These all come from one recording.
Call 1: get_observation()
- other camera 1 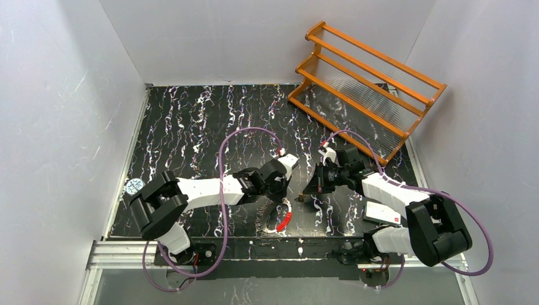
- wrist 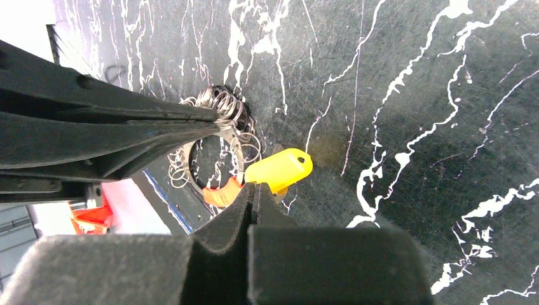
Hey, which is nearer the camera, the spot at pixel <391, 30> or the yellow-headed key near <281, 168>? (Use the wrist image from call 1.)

The spot at pixel <391, 30>

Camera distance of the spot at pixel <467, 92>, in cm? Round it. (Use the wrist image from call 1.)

11 cm

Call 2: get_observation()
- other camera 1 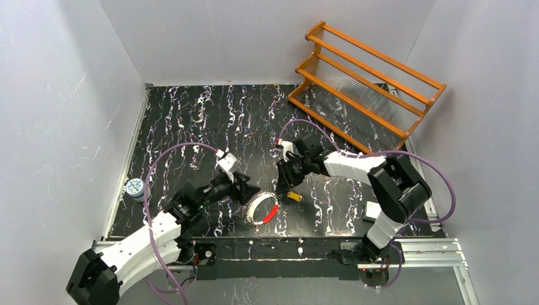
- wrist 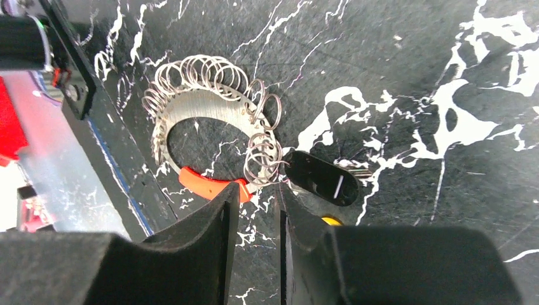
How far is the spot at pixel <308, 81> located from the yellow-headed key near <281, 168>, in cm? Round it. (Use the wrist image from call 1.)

6 cm

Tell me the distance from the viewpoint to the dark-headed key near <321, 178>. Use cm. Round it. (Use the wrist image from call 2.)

16 cm

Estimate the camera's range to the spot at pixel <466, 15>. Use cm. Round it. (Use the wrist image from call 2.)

11 cm

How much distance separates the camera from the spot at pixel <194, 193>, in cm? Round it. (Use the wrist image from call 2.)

25 cm

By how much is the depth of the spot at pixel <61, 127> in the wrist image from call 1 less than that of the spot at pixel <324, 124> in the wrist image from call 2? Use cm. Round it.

3 cm

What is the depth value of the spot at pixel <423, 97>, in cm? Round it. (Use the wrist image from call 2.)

12 cm

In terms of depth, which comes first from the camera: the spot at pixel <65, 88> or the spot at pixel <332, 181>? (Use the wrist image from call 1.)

The spot at pixel <65, 88>

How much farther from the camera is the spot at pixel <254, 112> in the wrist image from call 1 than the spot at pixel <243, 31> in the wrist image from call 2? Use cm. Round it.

4 cm

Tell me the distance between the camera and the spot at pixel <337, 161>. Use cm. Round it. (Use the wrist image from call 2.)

15 cm

